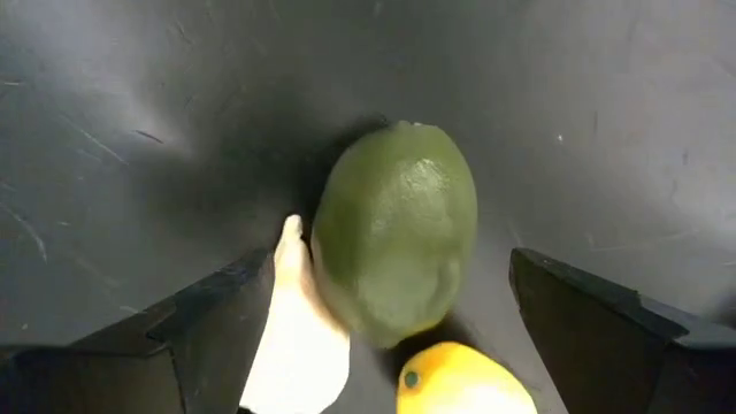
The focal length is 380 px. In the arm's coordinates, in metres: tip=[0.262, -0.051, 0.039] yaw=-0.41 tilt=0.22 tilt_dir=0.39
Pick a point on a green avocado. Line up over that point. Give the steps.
Green avocado: pixel (396, 248)
Spot straight below the gripper: (393, 256)
Offset right in the image ~ 0.001 m
Offset up in the image ~ 0.003 m
Image right, in the arm's axes = (cos(yaw), sin(yaw)) = (cos(-0.41), sin(-0.41)) = (0.917, -0.399)
Image up, in the arm's axes = (-sin(yaw), cos(yaw)) = (0.399, 0.917)
Move = offset right * image right + offset up * image up = 0.001 * (0.917, -0.399) + 0.003 * (0.399, 0.917) = (0.002, 0.002) m
New position = tip + move = (0.262, -0.051) + (0.002, 0.002) = (0.264, -0.049) m
Length of the move = sqrt(0.002**2 + 0.002**2) = 0.003 m
Already lined up (within 0.02 m)? 0.003 < 0.02, so yes
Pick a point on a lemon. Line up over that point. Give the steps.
Lemon: pixel (461, 385)
Spot straight below the gripper: (393, 256)
Offset right in the image ~ 0.033 m
Offset up in the image ~ -0.062 m
Image right, in the arm's axes = (cos(yaw), sin(yaw)) = (cos(-0.41), sin(-0.41)) = (0.917, -0.399)
Image up, in the arm's axes = (-sin(yaw), cos(yaw)) = (0.399, 0.917)
Move = offset right * image right + offset up * image up = 0.033 * (0.917, -0.399) + (-0.062) * (0.399, 0.917) = (0.006, -0.070) m
New position = tip + move = (0.262, -0.051) + (0.006, -0.070) = (0.268, -0.121) m
Length of the move = sqrt(0.006**2 + (-0.070)**2) = 0.070 m
Already lined up (within 0.02 m)? 0.070 >= 0.02, so no
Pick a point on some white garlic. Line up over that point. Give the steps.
White garlic: pixel (301, 344)
Spot straight below the gripper: (393, 256)
Offset right in the image ~ -0.030 m
Offset up in the image ~ -0.039 m
Image right, in the arm's axes = (cos(yaw), sin(yaw)) = (cos(-0.41), sin(-0.41)) = (0.917, -0.399)
Image up, in the arm's axes = (-sin(yaw), cos(yaw)) = (0.399, 0.917)
Move = offset right * image right + offset up * image up = -0.030 * (0.917, -0.399) + (-0.039) * (0.399, 0.917) = (-0.043, -0.024) m
New position = tip + move = (0.262, -0.051) + (-0.043, -0.024) = (0.219, -0.075) m
Length of the move = sqrt((-0.043)**2 + (-0.024)**2) = 0.049 m
Already lined up (within 0.02 m)? 0.049 >= 0.02, so no
